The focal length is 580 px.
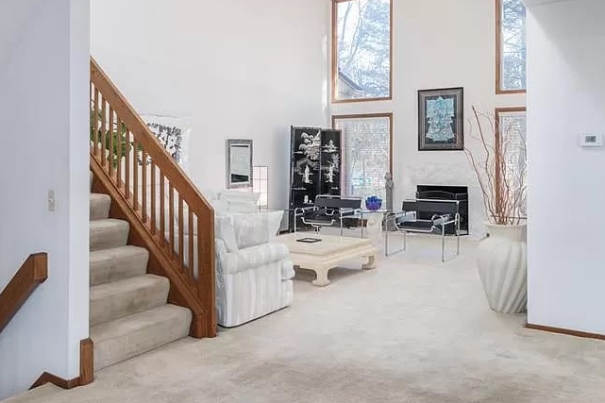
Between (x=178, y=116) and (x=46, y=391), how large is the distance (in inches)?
197

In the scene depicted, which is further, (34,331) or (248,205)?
(248,205)

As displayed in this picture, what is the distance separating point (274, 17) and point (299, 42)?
843mm

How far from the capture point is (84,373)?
3412 mm

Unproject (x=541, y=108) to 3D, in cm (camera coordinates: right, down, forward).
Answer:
(177, -69, 423)

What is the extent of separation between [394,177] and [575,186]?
6.40m

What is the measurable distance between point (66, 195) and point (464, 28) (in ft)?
26.5

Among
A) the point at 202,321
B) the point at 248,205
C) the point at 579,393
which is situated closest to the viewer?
the point at 579,393

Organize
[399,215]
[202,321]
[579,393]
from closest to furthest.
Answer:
1. [579,393]
2. [202,321]
3. [399,215]

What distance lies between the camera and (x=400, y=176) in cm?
1046

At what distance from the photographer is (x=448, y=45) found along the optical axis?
9.84 meters

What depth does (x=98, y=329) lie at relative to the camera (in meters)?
3.82

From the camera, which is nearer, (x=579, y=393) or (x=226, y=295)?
(x=579, y=393)

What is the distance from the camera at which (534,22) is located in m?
4.20

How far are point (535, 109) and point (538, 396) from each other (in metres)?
2.11

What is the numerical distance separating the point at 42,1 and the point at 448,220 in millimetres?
6232

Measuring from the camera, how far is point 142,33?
7210 mm

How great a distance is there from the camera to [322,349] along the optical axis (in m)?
3.97

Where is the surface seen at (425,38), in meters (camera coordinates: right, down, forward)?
(2.17, -2.89, 10.07)

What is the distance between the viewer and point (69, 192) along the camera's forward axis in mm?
3284

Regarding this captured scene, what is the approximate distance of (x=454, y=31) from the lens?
976 cm

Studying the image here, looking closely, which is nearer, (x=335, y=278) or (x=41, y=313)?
(x=41, y=313)

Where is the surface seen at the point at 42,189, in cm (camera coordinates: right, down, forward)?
(-150, -8, 340)
